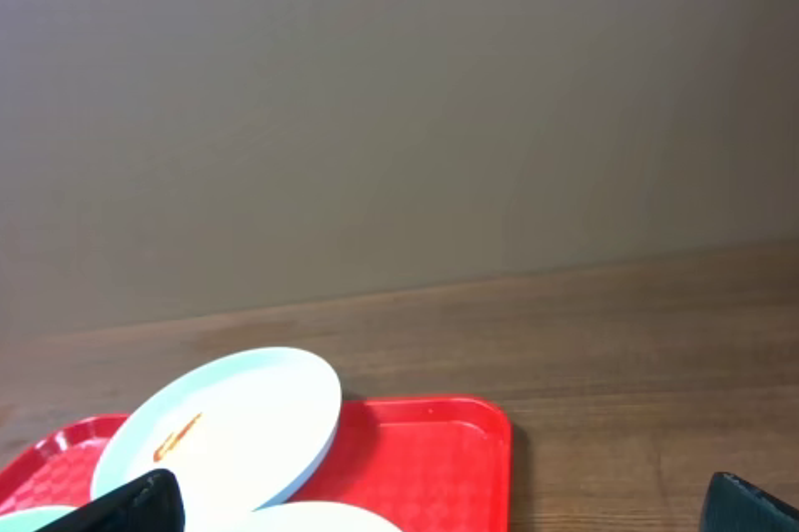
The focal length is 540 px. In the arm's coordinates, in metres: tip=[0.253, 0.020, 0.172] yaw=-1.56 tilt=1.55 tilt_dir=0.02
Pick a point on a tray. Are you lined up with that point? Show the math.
Tray: pixel (416, 466)
Where the gripper would land, going straight down: below the picture
Gap right in the picture ≈ -0.052 m
Gap up in the picture ≈ 0.209 m
Picture right, in the arm's axes = (cos(yaw), sin(yaw)) = (cos(-1.56), sin(-1.56)) = (0.011, -1.000)
Picture up, in the arm's axes = (-sin(yaw), cos(yaw)) = (1.000, 0.011)
Move = gap right · picture right + gap up · picture up = -0.052 · (0.011, -1.000) + 0.209 · (1.000, 0.011) = (0.208, 0.054) m
New position = tip + move = (0.253, 0.020) + (0.208, 0.054) = (0.461, 0.074) m
Length of the move = √(0.208² + 0.054²) = 0.215 m
Lined up (within 0.02 m)? 0.215 ≥ 0.02, so no
